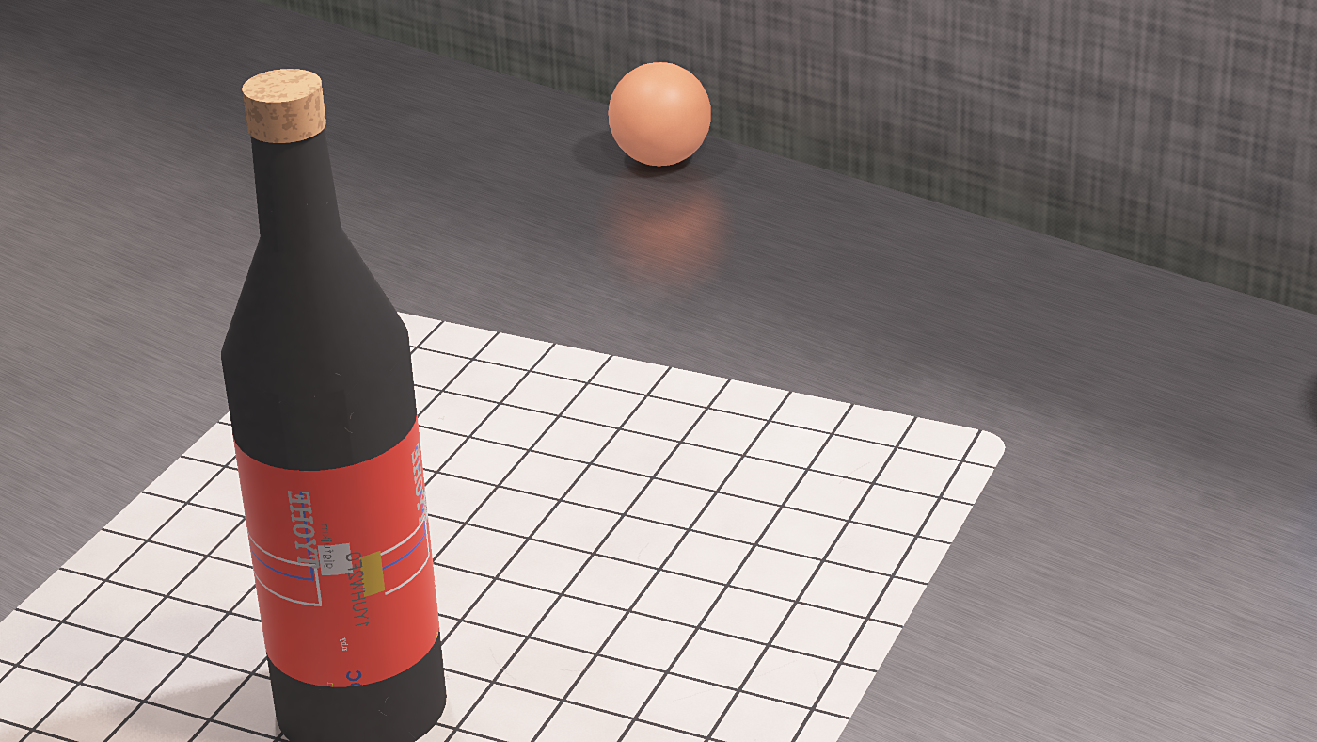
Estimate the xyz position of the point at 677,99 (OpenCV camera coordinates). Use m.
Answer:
(0.012, -0.166, 1.481)

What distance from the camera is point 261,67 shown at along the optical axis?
167.1 centimetres

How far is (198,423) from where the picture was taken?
50.51 inches

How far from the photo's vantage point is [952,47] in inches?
58.03

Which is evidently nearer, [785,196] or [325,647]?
[325,647]

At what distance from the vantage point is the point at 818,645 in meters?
1.102

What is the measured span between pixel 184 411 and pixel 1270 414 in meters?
0.571

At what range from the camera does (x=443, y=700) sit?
107.1 cm

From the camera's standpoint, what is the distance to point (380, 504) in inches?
38.84

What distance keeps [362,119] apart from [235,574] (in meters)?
0.504

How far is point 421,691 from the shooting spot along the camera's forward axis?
104.7 cm

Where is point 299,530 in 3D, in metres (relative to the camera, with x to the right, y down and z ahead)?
(-0.146, 0.065, 0.985)

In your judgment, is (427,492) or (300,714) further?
(427,492)

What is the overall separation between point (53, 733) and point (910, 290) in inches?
21.73

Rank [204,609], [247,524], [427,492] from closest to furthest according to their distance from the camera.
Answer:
[247,524]
[204,609]
[427,492]

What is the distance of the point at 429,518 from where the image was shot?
1200mm

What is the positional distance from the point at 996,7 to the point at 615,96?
0.239 m
